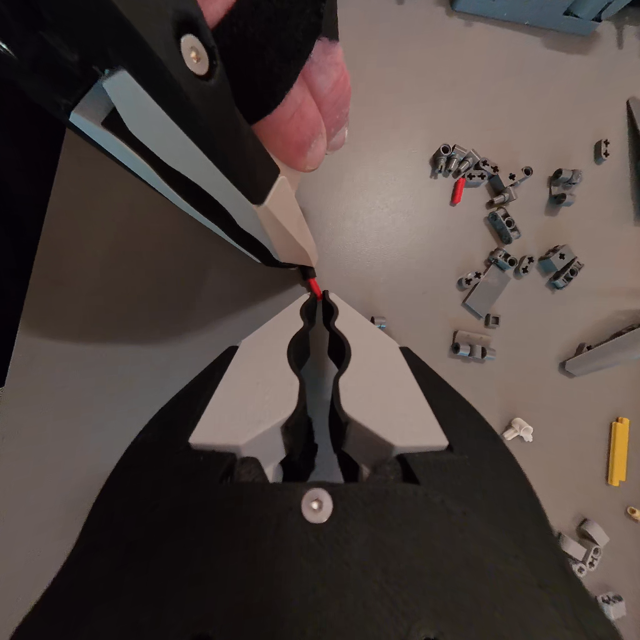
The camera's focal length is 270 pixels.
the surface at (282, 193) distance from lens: 9.2 centimeters.
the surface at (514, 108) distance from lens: 17.8 centimeters.
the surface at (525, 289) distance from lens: 17.4 centimeters.
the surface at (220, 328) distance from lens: 14.9 centimeters.
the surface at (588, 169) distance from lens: 18.3 centimeters.
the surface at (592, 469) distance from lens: 17.4 centimeters.
